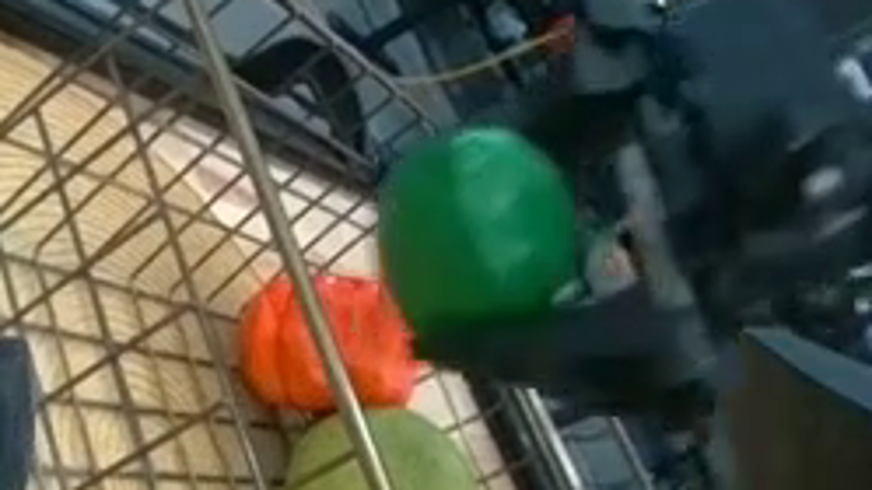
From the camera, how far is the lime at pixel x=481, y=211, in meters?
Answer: 0.324
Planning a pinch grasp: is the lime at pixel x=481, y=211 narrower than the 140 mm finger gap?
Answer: yes
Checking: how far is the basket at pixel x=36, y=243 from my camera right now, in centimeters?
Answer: 38.7
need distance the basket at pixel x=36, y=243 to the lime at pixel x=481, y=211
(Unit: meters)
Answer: 0.154
